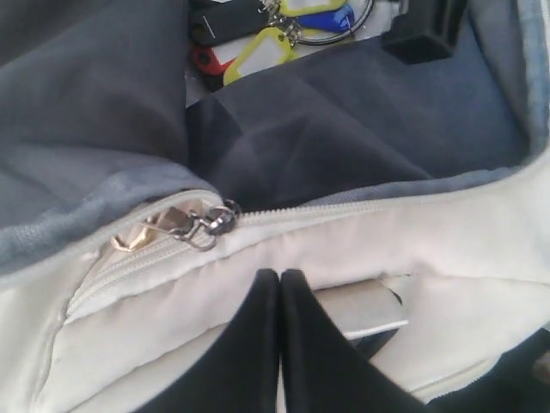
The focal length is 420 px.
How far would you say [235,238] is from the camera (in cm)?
14.4

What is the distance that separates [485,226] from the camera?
0.557ft

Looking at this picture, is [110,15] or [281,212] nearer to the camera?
[281,212]

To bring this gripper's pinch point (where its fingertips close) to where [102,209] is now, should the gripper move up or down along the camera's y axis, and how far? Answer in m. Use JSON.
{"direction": "up", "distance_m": 0.026}

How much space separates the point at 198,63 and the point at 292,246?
166 mm

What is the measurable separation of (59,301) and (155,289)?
0.177 ft

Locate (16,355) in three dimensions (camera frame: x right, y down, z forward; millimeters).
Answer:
(-98, 64, 163)

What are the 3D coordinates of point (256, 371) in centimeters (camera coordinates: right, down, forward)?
(-0.3, 3.0, 7.0)

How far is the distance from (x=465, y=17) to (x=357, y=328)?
18.5 cm

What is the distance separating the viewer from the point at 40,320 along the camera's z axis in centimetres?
16.9

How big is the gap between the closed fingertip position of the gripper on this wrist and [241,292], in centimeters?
3.0

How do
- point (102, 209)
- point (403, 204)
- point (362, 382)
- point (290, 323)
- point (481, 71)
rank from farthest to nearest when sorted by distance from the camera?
point (481, 71) → point (403, 204) → point (102, 209) → point (290, 323) → point (362, 382)

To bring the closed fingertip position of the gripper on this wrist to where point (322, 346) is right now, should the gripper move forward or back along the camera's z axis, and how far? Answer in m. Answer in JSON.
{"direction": "back", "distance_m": 0.041}

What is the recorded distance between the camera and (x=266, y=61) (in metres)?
0.274

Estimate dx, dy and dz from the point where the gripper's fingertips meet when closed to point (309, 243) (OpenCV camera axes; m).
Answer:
(0.012, -0.011, 0.035)

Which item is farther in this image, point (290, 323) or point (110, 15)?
point (110, 15)

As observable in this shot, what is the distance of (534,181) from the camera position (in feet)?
0.562

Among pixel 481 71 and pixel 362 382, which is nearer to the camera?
pixel 362 382

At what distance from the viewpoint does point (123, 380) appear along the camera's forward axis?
0.142 m

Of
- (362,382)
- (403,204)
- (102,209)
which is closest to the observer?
(362,382)

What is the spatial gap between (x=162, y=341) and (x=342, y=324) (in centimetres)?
6.4

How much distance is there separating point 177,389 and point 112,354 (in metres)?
0.089

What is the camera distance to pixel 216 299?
0.475 ft

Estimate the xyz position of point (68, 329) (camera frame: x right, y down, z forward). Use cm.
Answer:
(-7.3, 5.1, 15.2)

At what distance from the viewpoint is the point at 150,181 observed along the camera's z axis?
0.416 ft

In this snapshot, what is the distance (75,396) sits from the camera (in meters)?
0.141

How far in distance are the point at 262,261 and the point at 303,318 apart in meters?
0.062
